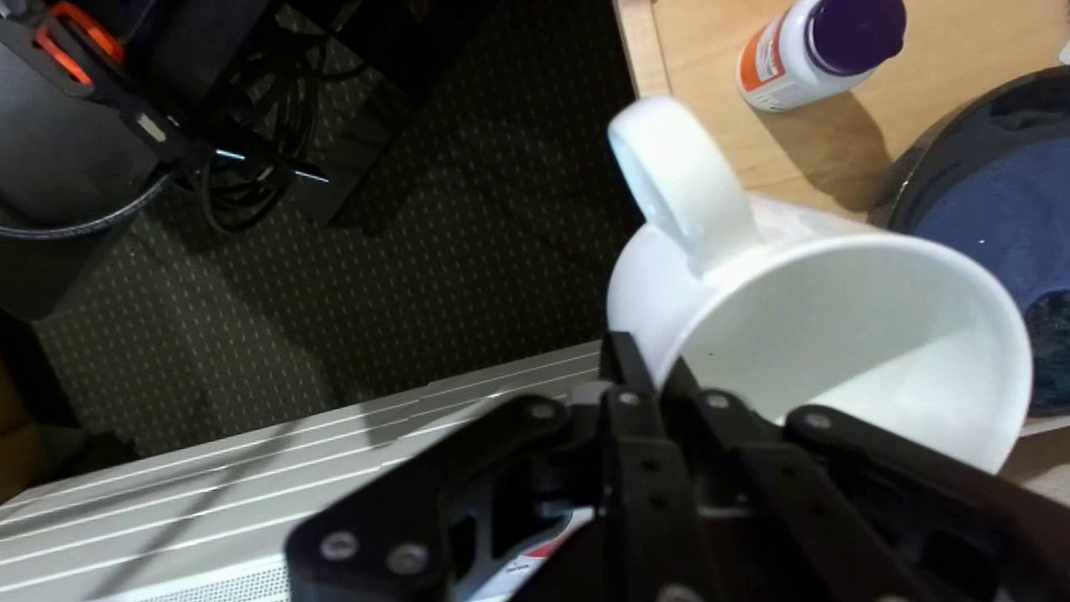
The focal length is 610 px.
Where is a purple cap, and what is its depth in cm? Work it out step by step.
Position in the image: (856, 26)
Opposite edges: (808, 38), (902, 38)
Apparent size = 902 - 808 = 94 px
Physical size ≈ 4.1 cm
Depth = focal length * physical size / apparent size = 610 * 4.1 / 94 = 26.6 cm
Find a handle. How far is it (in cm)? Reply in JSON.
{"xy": [681, 178], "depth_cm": 14.4}
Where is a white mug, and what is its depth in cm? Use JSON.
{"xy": [878, 324], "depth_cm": 18.4}
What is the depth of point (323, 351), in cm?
118.1
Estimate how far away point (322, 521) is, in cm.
8.9
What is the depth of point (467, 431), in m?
0.11
